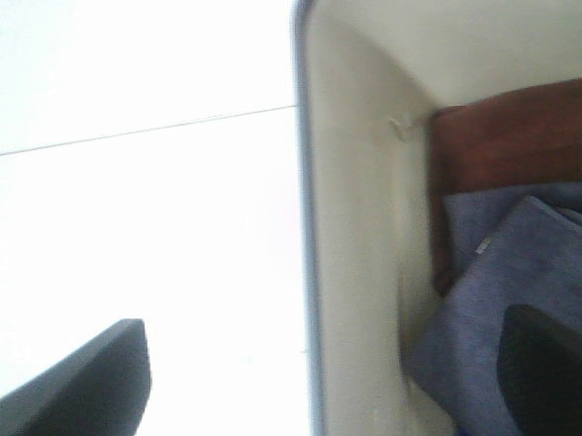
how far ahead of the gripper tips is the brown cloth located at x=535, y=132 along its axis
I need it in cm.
27
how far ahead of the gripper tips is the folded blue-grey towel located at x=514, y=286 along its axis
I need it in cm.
19
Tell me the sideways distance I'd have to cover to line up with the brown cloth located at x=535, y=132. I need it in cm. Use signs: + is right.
17
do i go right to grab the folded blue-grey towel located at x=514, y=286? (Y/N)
Y
